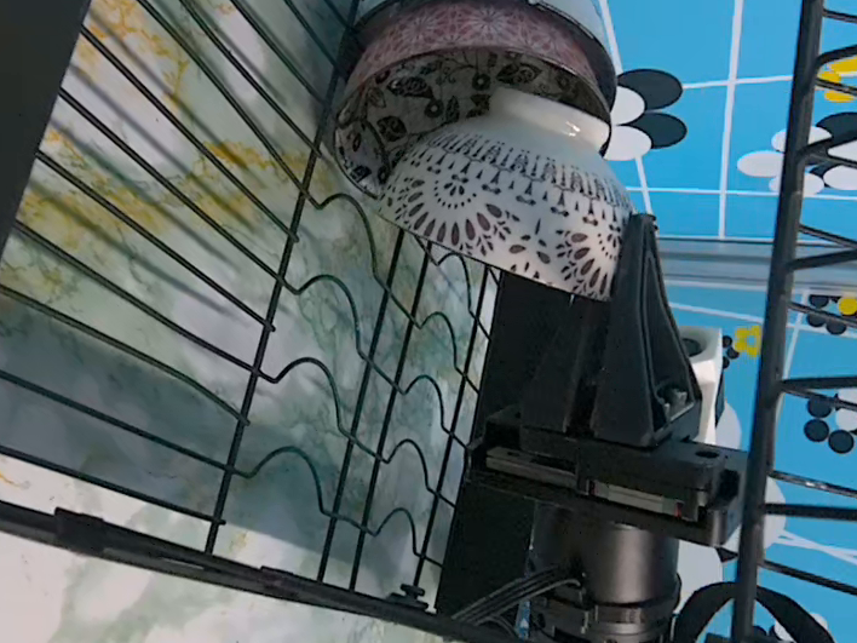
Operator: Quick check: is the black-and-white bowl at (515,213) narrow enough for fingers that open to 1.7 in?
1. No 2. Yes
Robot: 1. No
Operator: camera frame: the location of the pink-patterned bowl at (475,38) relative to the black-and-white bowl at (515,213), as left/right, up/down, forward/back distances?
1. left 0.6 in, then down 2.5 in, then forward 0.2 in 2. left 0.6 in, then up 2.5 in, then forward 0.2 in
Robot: 2. left 0.6 in, then up 2.5 in, then forward 0.2 in
